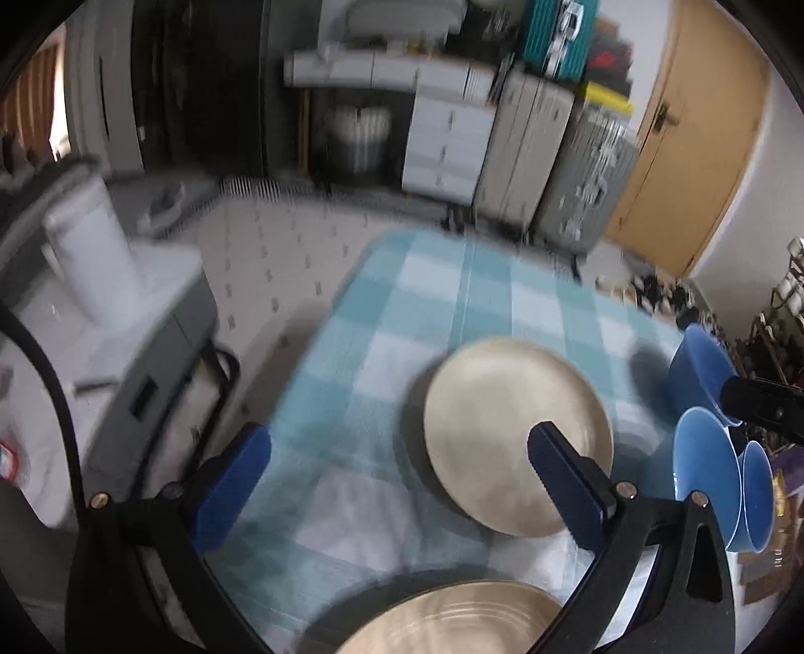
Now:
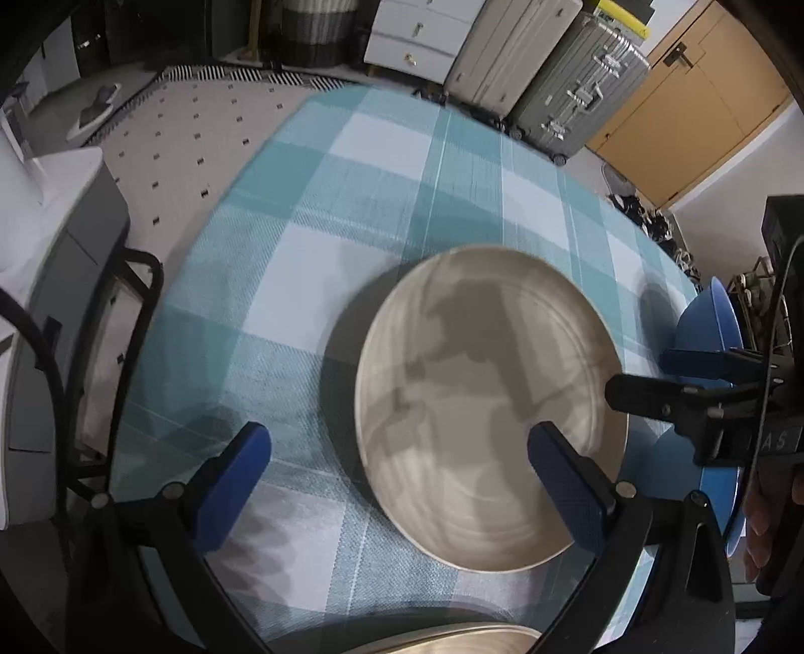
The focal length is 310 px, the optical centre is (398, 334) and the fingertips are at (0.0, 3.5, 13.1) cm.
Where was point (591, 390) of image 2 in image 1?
[584, 425]
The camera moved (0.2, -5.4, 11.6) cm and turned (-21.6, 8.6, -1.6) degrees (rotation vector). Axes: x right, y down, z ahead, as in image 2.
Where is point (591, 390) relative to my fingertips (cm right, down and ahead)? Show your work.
In image 1: (584, 425)
Lens distortion: too large to triangulate
Depth by eye ~ 19.7 cm
Right of the camera ~ 14.5 cm
Down from the camera ~ 4.2 cm
From the fingertips = (right, down, depth) - fingertips = (14.5, 4.2, 19.7) - (0.0, 3.5, 13.1) = (14.5, 0.7, 6.6) cm
If I closed now, would that point be between the fingertips? no
